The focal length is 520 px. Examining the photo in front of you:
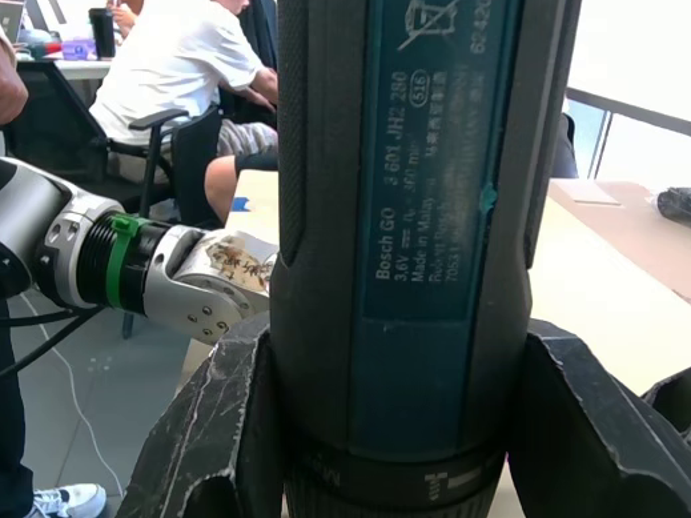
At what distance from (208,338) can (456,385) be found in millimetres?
242

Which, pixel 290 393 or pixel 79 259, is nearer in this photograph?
pixel 290 393

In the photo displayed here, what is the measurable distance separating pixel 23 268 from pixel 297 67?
0.274 metres

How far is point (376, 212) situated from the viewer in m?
0.060

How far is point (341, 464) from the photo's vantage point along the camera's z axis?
73mm

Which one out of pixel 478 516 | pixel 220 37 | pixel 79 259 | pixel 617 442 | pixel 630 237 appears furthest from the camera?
pixel 220 37

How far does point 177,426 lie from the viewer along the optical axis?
6.2 centimetres

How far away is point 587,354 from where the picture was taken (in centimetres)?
7.1

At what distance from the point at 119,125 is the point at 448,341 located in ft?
5.146

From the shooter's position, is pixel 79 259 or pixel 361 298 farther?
pixel 79 259

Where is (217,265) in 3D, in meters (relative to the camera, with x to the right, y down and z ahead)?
(-0.067, 0.004, 0.277)

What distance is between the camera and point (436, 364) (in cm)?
6.6

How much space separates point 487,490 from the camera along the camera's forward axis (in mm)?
80

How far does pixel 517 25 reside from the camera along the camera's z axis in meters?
0.057

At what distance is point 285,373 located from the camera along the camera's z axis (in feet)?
0.239

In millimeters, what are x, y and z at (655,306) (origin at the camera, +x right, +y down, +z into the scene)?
(255, 39, 423)

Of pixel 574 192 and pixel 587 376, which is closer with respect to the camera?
pixel 587 376

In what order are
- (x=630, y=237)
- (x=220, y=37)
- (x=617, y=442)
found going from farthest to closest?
1. (x=220, y=37)
2. (x=630, y=237)
3. (x=617, y=442)

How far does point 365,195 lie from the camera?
0.060m

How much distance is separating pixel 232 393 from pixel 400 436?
0.023m

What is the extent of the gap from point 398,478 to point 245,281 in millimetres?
211

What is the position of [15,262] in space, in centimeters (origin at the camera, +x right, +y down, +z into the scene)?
(-17.3, 0.2, 27.4)
